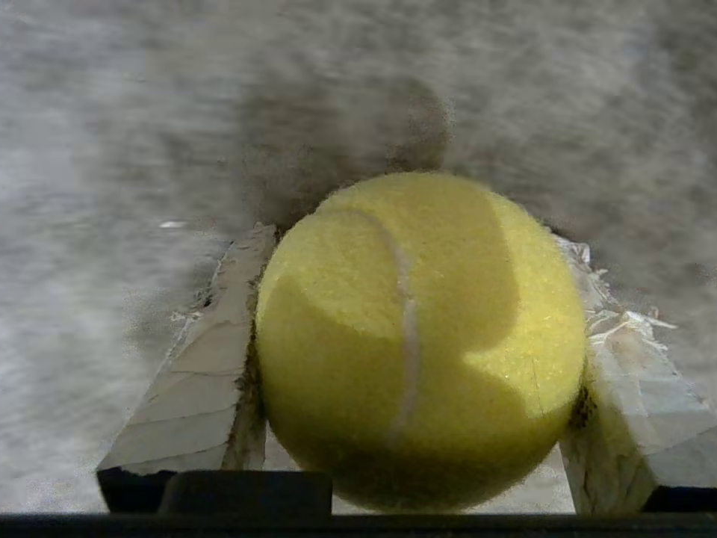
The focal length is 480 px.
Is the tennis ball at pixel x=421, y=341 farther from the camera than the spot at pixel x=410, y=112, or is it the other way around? the spot at pixel x=410, y=112
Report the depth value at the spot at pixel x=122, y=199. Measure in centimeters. 13.9 cm
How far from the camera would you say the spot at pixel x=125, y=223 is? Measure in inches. 5.6 in
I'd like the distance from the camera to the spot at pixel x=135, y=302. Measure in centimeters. 15.5 cm
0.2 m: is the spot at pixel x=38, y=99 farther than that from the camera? nope
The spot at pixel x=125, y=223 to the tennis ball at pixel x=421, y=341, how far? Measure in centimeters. 10.8 cm
